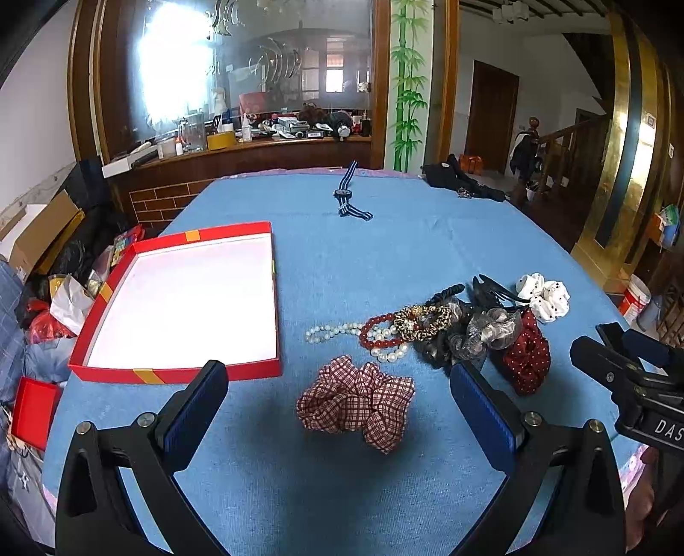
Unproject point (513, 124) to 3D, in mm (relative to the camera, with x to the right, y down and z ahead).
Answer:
(3210, -2991, 3393)

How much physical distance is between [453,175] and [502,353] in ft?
1.993

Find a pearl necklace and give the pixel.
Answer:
(337, 332)

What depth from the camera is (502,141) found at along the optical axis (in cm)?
356.7

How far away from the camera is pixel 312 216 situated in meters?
0.495

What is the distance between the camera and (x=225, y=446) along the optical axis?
0.575 feet

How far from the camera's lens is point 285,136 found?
32.40 inches

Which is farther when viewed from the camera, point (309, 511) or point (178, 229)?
point (178, 229)

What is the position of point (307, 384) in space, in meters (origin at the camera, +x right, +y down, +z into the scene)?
(-0.030, 0.091, 0.229)

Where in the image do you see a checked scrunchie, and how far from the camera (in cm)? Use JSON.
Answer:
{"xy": [357, 400], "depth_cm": 18.9}

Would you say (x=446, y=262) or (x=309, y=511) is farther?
(x=446, y=262)

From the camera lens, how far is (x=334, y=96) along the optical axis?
817 mm

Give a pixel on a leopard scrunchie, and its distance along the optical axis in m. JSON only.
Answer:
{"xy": [421, 321], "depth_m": 0.269}

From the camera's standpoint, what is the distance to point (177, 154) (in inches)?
30.40

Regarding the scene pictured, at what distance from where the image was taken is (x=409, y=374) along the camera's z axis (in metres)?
0.238

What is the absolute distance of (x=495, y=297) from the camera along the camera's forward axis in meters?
0.291

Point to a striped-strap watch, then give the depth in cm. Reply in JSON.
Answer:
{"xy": [343, 193], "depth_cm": 56.8}

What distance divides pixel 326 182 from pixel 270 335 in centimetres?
50.3

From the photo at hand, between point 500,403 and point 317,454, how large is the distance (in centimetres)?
16.1

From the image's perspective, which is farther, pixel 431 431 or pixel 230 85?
pixel 230 85

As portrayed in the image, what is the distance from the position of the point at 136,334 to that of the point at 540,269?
0.642 metres

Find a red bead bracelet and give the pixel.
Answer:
[378, 338]

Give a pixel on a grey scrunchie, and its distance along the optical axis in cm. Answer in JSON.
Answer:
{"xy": [487, 329], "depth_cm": 19.9}
